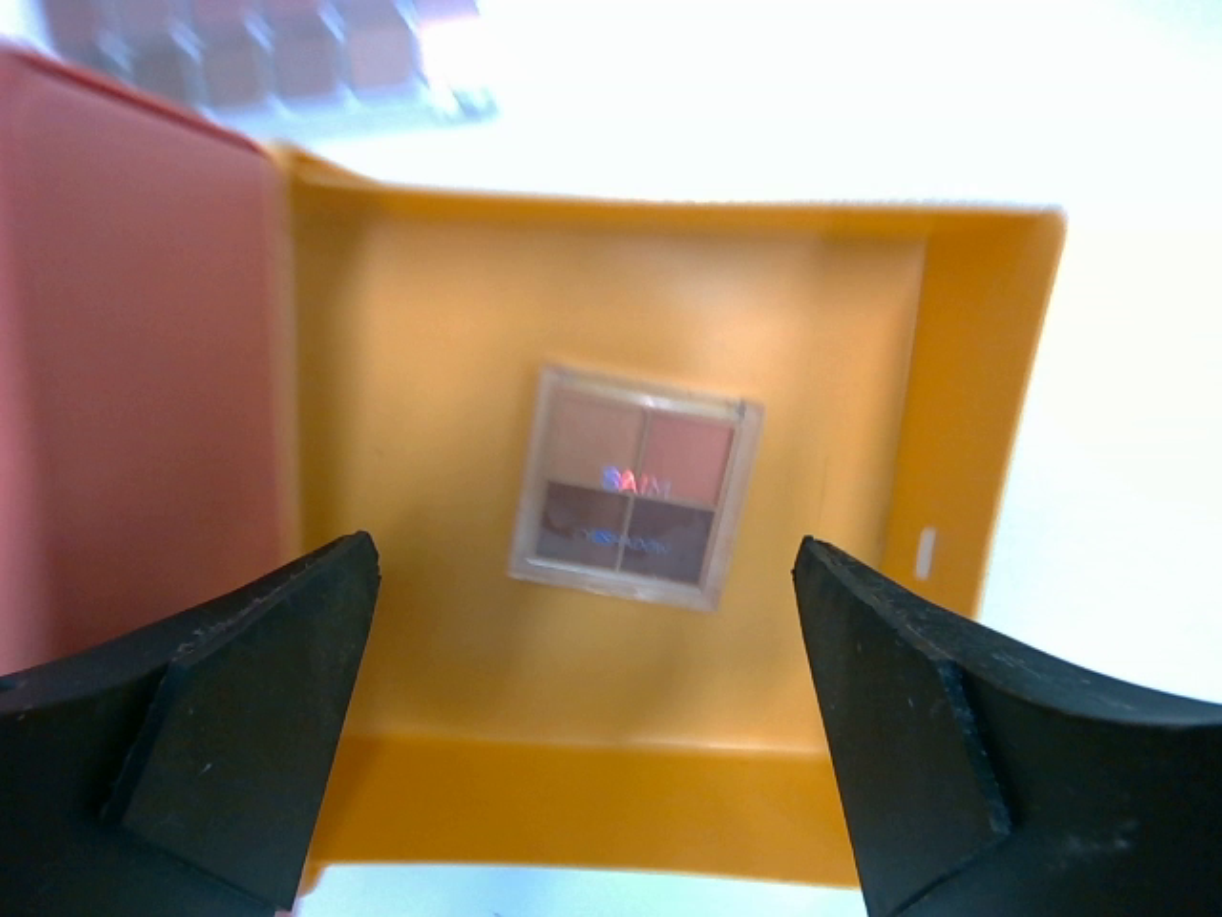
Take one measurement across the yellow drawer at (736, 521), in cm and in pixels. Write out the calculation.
Real size: about 20.1 cm
Opposite edges: (302, 516), (993, 524)
Size in pixels = sqrt((993 - 302)^2 + (524 - 516)^2) = 691 px
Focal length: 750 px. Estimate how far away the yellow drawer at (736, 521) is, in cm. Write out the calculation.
Distance from the camera = focal length * real size / size in pixels = 750 * 20.1 / 691 = 21.8 cm
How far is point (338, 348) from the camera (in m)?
0.23
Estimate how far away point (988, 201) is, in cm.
21.9
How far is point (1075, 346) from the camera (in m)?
0.23
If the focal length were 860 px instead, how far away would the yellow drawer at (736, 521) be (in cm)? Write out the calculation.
Distance from the camera = focal length * real size / size in pixels = 860 * 20.1 / 691 = 25.0 cm
